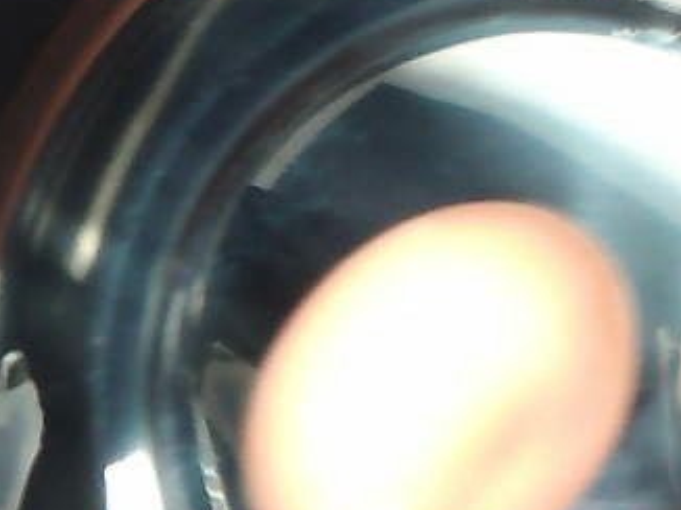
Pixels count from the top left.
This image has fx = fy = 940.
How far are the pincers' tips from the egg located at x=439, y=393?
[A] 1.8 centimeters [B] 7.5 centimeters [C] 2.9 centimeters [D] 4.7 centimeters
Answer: [C] 2.9 centimeters
